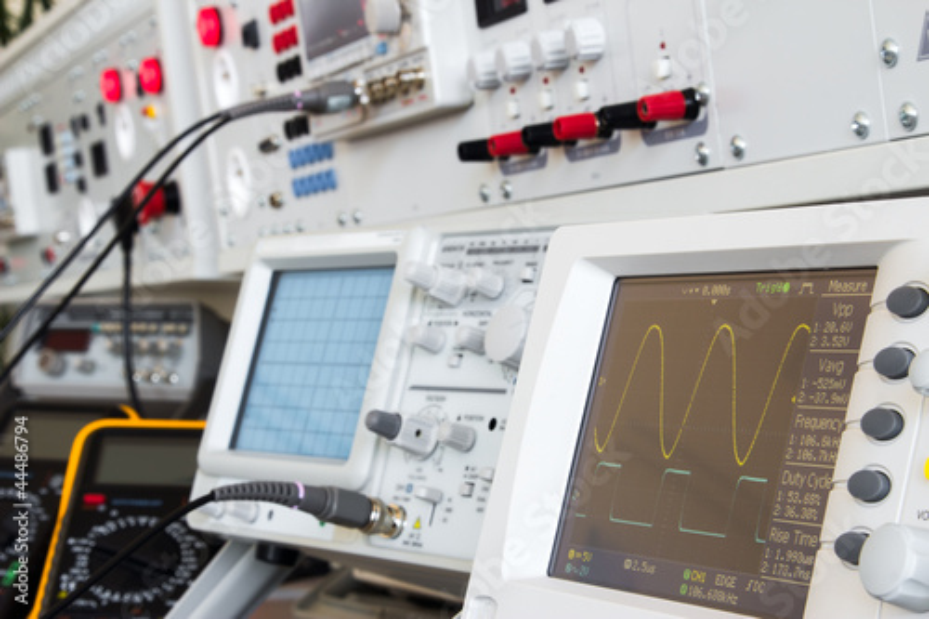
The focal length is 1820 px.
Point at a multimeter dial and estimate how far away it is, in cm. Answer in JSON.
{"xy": [136, 569], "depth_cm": 75.9}
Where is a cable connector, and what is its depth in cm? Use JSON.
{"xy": [324, 504], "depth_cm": 65.5}
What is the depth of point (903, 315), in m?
0.517
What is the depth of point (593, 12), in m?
0.757
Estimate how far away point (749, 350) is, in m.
0.565
